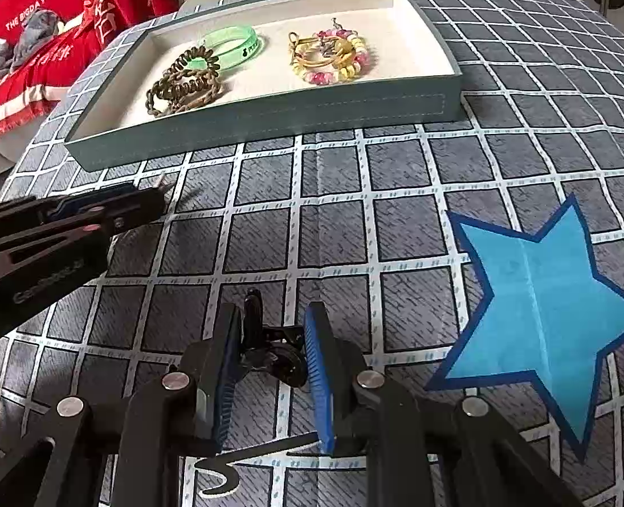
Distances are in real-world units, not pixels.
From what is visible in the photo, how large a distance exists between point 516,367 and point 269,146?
190 millimetres

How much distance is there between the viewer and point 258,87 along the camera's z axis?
0.251 metres

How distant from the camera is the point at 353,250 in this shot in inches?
6.71

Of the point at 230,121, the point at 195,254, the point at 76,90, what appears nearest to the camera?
the point at 195,254

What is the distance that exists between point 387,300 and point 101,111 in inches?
11.25

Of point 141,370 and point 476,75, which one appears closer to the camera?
point 141,370

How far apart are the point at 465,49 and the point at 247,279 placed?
26.4 centimetres

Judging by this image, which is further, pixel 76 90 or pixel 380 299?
pixel 76 90

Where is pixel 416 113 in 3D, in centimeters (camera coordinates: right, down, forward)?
(6.7, -8.5, 19.9)

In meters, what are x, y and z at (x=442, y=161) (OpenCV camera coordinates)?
(0.077, -0.052, 0.189)

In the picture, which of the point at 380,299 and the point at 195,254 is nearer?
the point at 380,299

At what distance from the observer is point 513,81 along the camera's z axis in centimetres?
21.8

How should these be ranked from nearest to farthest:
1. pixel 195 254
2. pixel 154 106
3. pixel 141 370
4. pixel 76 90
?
pixel 141 370 < pixel 195 254 < pixel 154 106 < pixel 76 90

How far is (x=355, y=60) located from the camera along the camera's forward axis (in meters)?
0.235

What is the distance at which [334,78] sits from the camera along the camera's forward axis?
233 mm

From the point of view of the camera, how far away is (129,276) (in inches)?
7.21

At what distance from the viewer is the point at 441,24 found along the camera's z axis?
10.90 inches

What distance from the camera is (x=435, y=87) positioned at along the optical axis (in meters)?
0.182

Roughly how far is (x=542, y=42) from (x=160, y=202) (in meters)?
0.372

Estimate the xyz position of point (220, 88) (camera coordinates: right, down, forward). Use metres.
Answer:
(-0.073, -0.136, 0.258)

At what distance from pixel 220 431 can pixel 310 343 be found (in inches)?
1.52

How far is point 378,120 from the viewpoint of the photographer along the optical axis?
0.206 meters

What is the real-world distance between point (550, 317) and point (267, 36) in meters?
0.335
